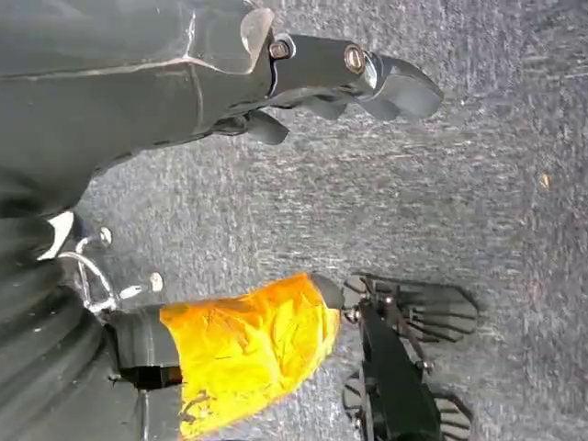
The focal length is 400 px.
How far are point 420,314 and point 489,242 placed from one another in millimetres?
157

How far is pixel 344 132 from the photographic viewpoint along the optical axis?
63.9cm

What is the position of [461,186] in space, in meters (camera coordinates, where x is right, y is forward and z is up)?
(0.246, 0.557, 0.049)

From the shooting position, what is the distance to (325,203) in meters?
0.681

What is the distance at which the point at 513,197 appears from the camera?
52.0cm

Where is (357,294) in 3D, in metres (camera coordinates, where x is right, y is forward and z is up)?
(0.109, 0.660, -0.125)

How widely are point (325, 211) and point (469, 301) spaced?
27.6 cm

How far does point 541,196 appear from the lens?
0.500 metres

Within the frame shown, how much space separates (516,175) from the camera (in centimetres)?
51.3

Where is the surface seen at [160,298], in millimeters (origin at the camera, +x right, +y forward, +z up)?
(-308, 958, -181)

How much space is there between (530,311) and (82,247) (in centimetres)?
103.1

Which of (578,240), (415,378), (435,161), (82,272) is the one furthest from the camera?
(82,272)

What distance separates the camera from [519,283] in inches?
20.99

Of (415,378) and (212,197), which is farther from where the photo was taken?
(212,197)

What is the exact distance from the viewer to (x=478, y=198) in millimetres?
546

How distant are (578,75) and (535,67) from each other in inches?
2.05

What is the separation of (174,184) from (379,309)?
0.499 metres

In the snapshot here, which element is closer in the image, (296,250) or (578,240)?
(578,240)

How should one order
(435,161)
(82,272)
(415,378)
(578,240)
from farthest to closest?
(82,272) > (435,161) > (578,240) > (415,378)

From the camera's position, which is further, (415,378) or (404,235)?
(404,235)

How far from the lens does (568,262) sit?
49.4 cm

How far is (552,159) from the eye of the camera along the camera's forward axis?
1.597 feet

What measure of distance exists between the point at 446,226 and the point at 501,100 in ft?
0.628
